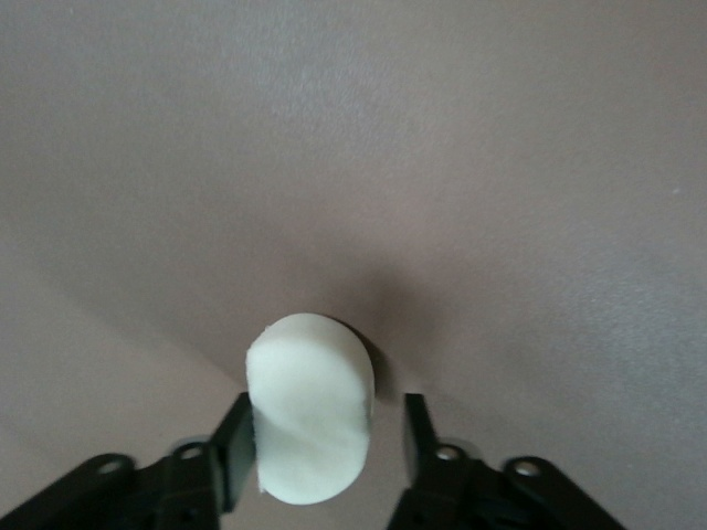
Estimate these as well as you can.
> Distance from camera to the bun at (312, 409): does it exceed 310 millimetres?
no
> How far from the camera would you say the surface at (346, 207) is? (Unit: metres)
0.161 metres
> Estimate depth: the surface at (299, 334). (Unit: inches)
5.7 inches
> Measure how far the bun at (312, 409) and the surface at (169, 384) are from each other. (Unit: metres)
0.082 metres
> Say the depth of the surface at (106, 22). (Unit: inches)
6.3 inches
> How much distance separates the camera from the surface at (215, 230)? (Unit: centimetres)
17.0 centimetres
